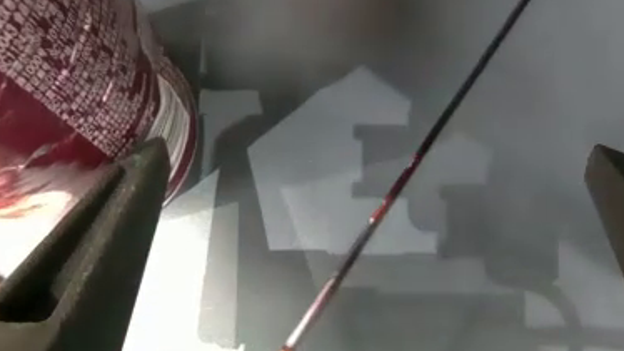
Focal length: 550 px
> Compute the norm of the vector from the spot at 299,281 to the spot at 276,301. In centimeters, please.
My estimate is 1.0 cm.
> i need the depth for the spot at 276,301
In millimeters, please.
I'd estimate 175 mm.
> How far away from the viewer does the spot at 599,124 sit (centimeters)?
Estimated at 19.9 cm.
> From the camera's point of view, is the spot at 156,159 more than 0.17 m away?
No.
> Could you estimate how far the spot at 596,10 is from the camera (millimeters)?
It's about 212 mm away.
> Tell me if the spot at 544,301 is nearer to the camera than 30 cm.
Yes.
